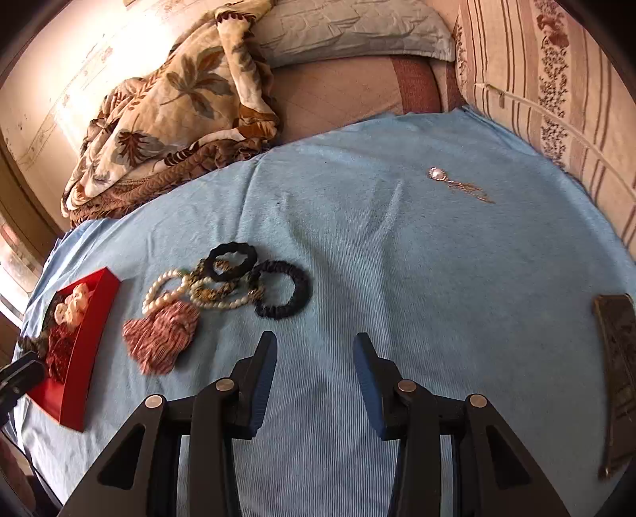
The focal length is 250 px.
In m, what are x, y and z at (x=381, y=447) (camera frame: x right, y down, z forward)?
(0.039, 0.099, 0.110)

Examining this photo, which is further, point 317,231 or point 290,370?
point 317,231

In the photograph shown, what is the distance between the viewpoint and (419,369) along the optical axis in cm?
13.3

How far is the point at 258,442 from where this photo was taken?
0.129 metres

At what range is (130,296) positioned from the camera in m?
0.256

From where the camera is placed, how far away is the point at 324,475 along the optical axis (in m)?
0.106

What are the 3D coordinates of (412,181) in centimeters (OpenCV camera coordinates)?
(11.0, -10.4, 24.4)

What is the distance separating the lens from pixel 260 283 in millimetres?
211

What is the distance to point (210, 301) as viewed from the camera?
0.681ft

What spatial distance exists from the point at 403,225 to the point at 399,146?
172 millimetres

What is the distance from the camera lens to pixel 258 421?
0.068 meters

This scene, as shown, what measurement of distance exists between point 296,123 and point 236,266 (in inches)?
13.35

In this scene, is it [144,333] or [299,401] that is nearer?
[299,401]

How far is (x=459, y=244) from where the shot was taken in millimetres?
180

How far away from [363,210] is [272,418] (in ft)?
0.650

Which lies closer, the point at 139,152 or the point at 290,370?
the point at 290,370

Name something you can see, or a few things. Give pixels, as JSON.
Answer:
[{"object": "pendant necklace", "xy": [456, 183]}, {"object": "dark flat case", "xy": [615, 358]}]

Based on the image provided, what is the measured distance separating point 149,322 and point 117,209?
493 millimetres
